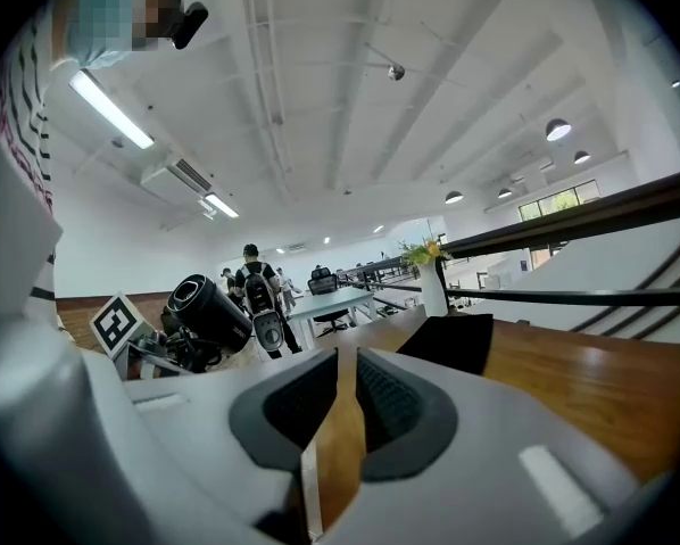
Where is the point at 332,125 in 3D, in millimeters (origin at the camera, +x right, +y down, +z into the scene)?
(-163, -2876, 2743)

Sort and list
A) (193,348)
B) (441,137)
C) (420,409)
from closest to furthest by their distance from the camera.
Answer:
(420,409) < (193,348) < (441,137)

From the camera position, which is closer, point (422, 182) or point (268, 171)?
point (268, 171)

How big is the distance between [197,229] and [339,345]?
5717mm

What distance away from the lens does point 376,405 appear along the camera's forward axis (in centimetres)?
7.8

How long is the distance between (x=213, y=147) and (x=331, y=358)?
159.60 inches

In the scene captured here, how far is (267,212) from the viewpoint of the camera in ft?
15.37

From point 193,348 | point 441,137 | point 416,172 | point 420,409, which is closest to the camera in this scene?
point 420,409

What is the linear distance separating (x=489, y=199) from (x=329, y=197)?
6.00 meters

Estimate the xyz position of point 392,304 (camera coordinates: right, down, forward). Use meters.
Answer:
(0.517, 0.315, 1.637)

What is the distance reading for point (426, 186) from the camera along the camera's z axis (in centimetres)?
496.4

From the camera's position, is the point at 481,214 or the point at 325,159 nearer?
the point at 325,159

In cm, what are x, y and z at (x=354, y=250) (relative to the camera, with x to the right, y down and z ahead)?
(43.3, -66.2, 521.8)

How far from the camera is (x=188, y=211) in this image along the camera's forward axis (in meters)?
3.59

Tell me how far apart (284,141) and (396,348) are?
3795 millimetres

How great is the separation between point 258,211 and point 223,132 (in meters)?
2.59

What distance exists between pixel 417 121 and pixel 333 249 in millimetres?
3979

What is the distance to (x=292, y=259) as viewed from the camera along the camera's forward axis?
5125 millimetres

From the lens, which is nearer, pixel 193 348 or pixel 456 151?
pixel 193 348

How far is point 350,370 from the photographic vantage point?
50.0 cm

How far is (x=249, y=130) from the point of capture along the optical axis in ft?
7.62

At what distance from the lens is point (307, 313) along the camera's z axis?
1.69m

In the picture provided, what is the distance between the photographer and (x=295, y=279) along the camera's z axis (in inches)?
205.35
